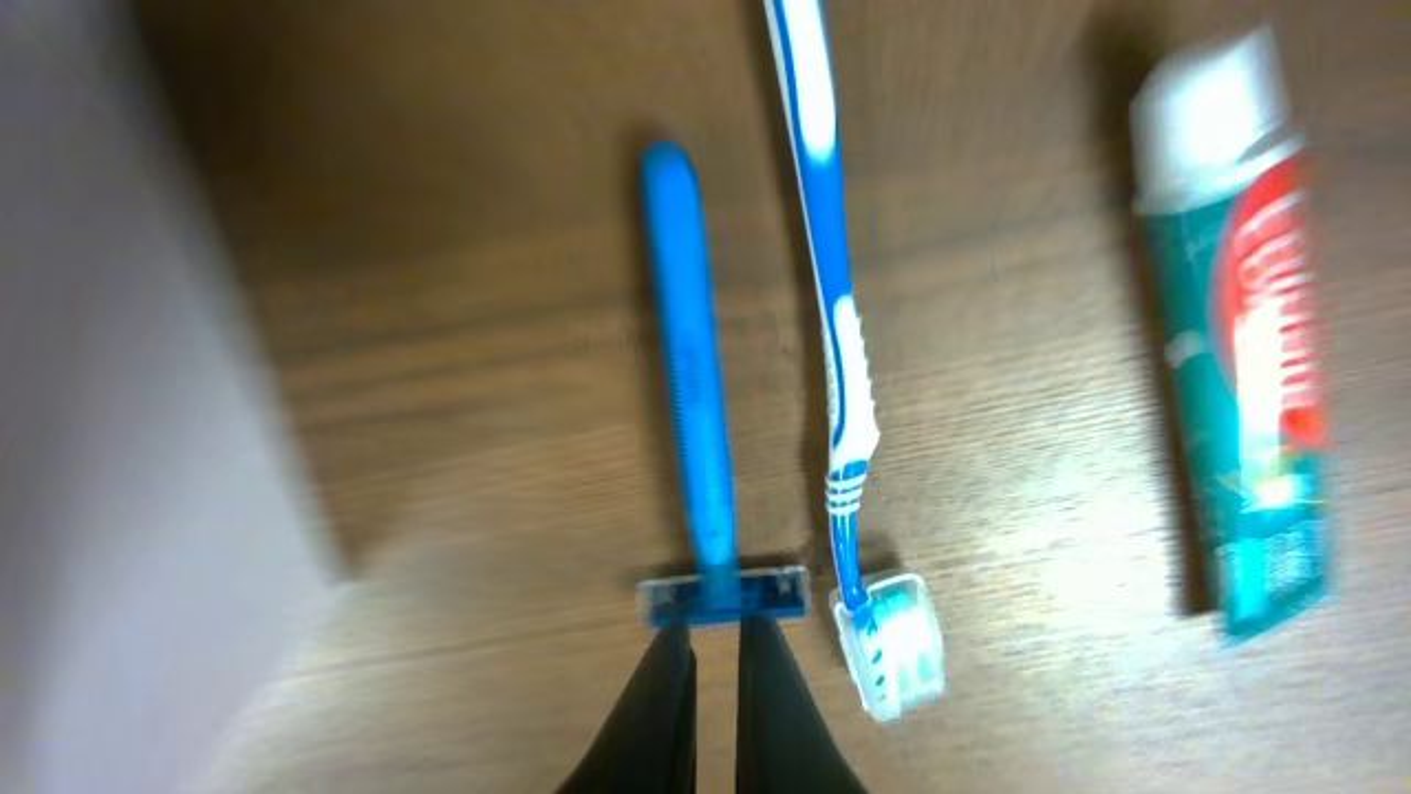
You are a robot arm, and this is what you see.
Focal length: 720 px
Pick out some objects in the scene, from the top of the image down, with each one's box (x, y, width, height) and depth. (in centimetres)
1. blue and white toothbrush: [765, 0, 179, 721]; 17.8 cm
2. green toothpaste tube: [1131, 29, 198, 613]; 13.5 cm
3. blue razor: [639, 143, 170, 486]; 15.1 cm

